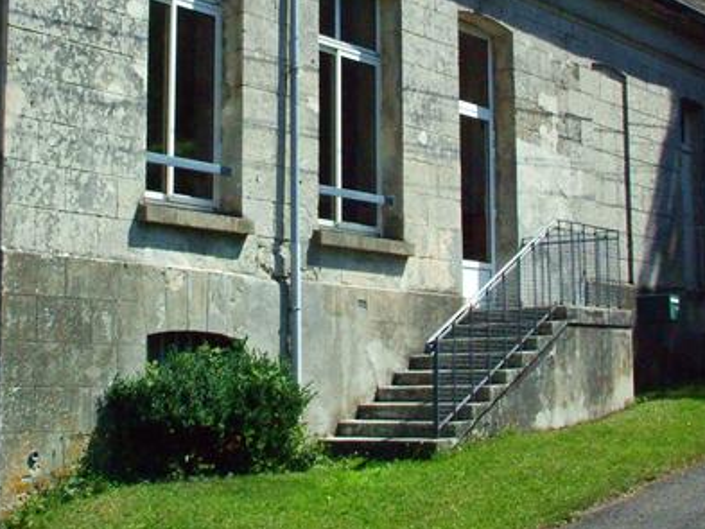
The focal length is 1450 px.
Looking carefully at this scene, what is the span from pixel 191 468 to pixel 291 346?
2134mm

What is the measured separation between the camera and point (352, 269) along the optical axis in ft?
48.8

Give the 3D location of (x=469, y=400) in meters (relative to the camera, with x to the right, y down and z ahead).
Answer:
(1.12, 1.30, 14.08)

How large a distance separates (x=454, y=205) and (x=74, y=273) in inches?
230

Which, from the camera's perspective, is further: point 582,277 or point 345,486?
point 582,277

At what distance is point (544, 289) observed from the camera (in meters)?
17.9

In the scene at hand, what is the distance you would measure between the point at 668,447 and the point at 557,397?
1.83 meters

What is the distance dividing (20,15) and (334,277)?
14.7ft

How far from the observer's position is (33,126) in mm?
11636

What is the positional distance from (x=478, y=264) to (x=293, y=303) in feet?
13.3

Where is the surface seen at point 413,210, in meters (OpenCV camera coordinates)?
(0.67, -0.59, 15.88)

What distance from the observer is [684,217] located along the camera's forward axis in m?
22.5

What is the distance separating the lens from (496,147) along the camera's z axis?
17943mm

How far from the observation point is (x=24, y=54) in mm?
11618

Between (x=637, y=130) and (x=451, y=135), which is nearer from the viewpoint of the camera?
(x=451, y=135)

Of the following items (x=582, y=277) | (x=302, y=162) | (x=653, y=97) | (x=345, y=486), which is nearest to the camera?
(x=345, y=486)

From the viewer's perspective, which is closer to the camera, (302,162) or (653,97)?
(302,162)

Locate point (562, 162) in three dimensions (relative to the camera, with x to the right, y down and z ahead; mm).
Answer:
(2736, -1336, 18967)

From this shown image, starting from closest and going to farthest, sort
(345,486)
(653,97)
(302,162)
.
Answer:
(345,486), (302,162), (653,97)

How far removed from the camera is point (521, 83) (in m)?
18.1

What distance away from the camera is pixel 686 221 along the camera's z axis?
22547mm

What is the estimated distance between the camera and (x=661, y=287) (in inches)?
837

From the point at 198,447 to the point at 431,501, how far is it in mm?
2052
